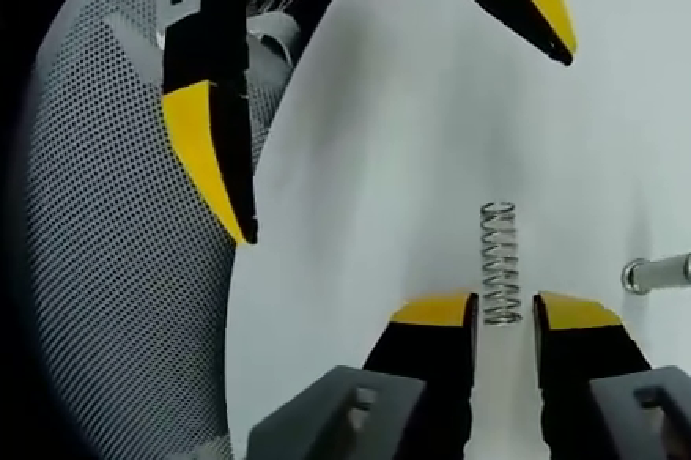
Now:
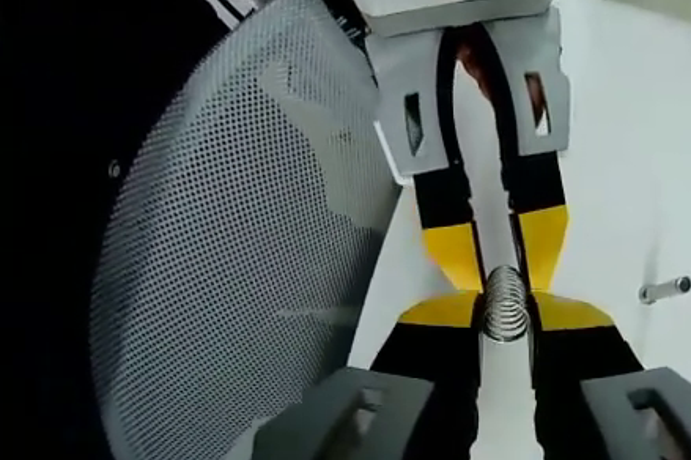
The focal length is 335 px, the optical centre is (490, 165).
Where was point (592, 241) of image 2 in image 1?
[537, 181]
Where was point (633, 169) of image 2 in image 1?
[600, 65]
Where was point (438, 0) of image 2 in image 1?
moved
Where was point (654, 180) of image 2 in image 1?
[635, 78]
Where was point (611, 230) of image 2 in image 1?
[570, 160]
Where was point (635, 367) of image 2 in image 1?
on the gripper
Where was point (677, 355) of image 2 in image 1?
out of view
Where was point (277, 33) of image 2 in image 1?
out of view
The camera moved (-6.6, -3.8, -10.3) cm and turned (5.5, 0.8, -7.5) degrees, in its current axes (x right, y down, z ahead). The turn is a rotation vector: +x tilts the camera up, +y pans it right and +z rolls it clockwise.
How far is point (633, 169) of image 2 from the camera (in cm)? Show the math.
In image 1: (600, 65)
Lens distortion: too large to triangulate
Estimated depth ≈ 30.1 cm
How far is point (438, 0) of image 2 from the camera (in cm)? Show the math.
In image 1: it moved, so can't triangulate
Estimated depth ≈ 9.8 cm
